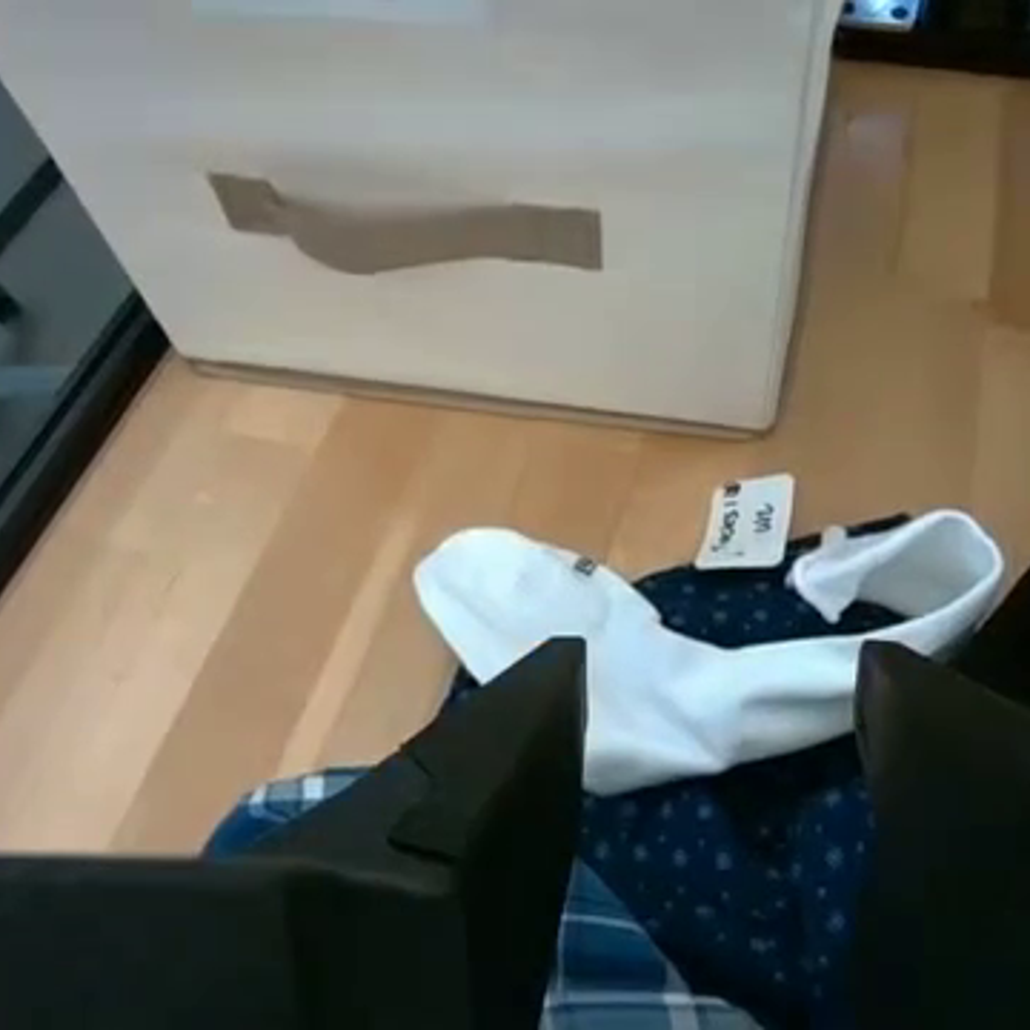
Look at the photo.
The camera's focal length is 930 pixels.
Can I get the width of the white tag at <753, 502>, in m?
Roughly 0.032 m.
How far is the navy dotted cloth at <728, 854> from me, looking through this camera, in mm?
Roughly 270 mm.
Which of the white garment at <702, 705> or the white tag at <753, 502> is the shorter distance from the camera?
The white garment.
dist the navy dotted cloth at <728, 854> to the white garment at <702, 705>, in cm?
Roughly 4.4 cm.
